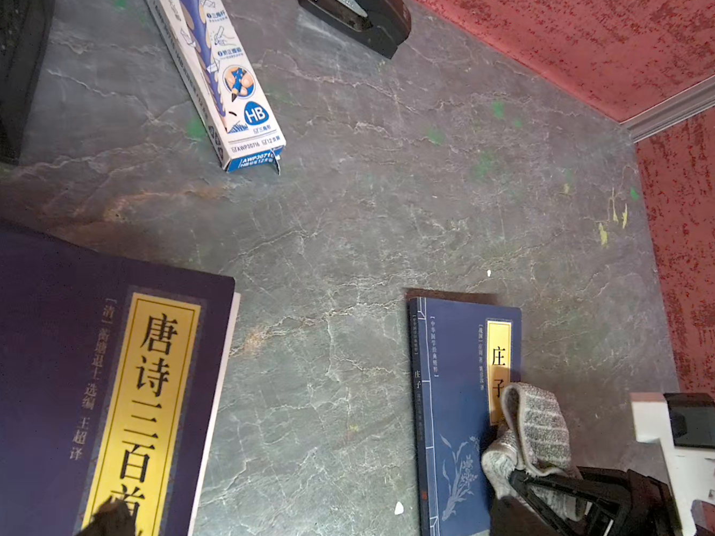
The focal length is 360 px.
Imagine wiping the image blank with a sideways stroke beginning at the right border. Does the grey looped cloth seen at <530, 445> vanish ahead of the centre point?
Yes
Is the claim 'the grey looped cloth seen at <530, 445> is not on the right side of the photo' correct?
No
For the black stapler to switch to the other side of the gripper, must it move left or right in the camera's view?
Left
